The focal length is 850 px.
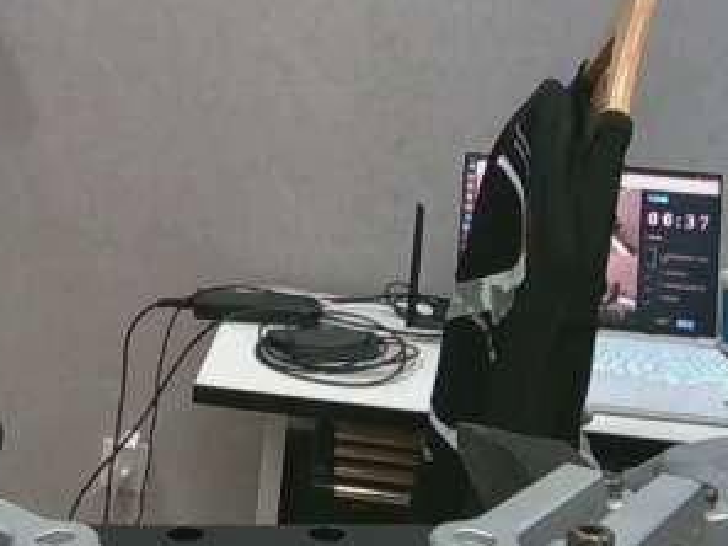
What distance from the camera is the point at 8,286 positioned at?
1.344m

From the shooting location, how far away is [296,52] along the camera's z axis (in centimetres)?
128.3

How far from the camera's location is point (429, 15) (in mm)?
1284

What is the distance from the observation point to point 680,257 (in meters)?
1.204

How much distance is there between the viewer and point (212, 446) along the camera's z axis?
1.419 m

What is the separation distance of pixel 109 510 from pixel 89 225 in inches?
19.55

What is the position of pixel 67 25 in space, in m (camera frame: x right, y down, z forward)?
(-0.458, -0.387, 1.247)

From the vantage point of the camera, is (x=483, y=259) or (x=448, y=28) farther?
(x=448, y=28)

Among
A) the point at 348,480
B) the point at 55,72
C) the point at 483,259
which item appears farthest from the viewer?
the point at 55,72

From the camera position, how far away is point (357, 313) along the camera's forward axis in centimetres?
122.9

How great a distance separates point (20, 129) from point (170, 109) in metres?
0.248

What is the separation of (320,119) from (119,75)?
322mm

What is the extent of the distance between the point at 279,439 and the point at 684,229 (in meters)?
0.594

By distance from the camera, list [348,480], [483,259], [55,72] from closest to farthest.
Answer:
[483,259], [348,480], [55,72]

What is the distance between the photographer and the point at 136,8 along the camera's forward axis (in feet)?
4.097

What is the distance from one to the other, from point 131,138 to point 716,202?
825 mm

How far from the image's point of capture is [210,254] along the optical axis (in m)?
1.352

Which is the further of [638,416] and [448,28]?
[448,28]

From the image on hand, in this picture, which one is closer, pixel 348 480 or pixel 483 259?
pixel 483 259

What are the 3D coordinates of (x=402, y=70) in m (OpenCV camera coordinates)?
(0.056, -0.310, 1.301)

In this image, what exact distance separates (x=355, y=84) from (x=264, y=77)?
0.139m

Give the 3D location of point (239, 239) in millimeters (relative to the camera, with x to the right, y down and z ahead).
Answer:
(-197, -55, 1348)

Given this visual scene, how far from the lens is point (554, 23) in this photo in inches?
51.23
